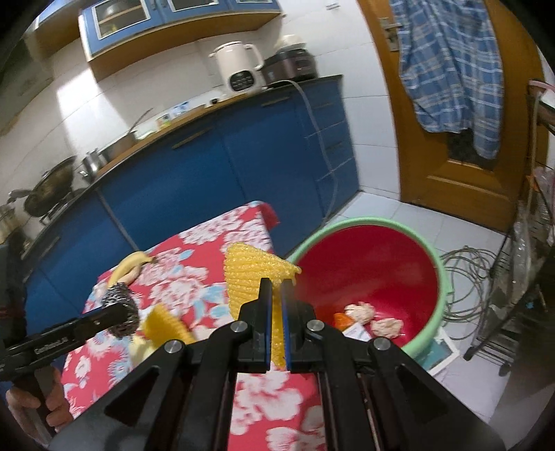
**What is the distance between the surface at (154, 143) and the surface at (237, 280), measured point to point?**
roughly 63.0 cm

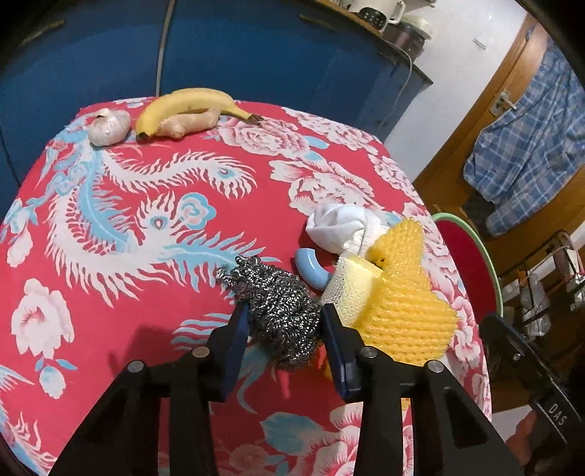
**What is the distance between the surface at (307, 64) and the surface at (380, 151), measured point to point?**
roughly 37.1 cm

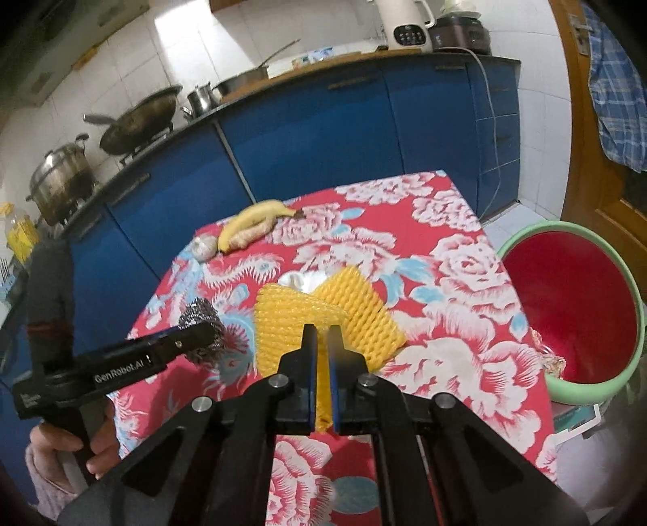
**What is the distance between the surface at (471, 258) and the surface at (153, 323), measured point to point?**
roughly 46.4 cm

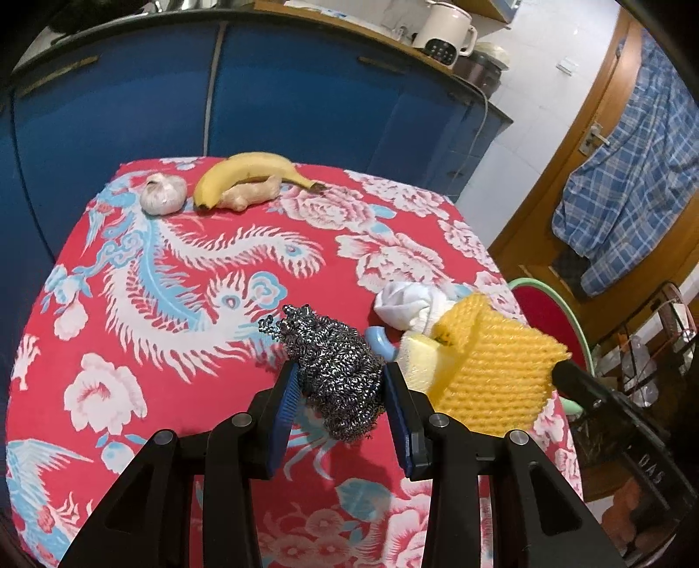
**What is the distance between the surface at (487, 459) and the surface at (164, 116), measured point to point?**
roughly 55.1 cm

